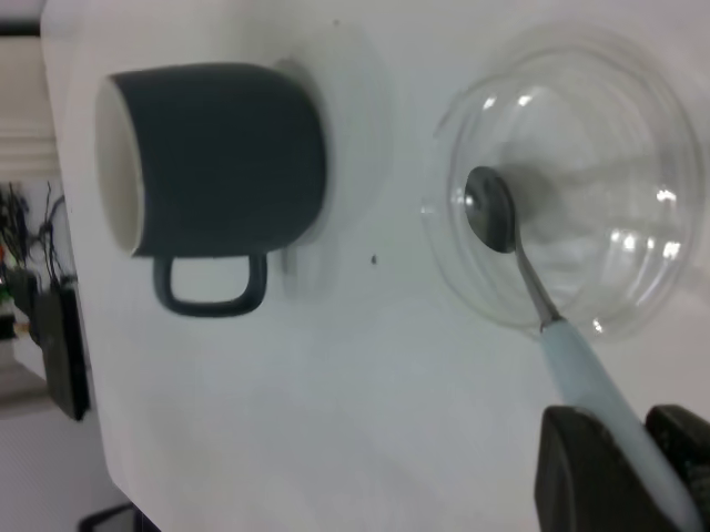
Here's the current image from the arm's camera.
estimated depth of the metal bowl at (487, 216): 8.6in
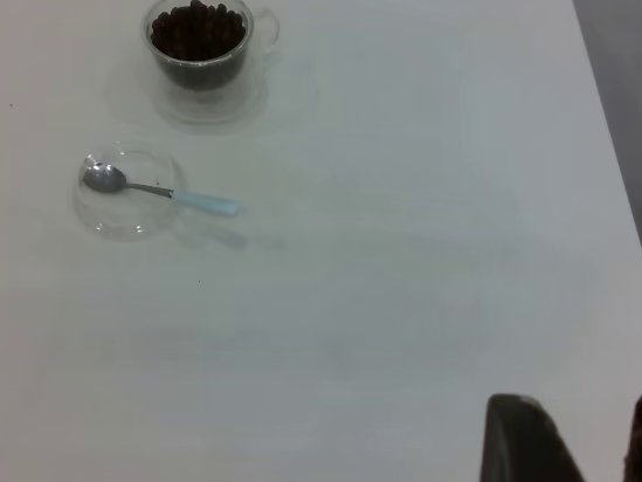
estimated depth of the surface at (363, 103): 24.6in
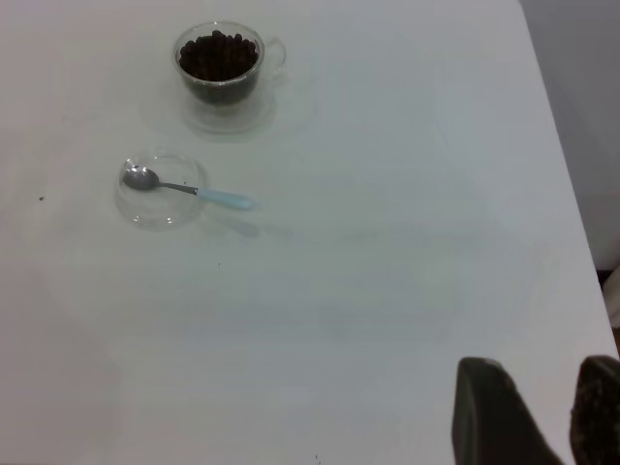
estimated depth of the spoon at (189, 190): 22.3in
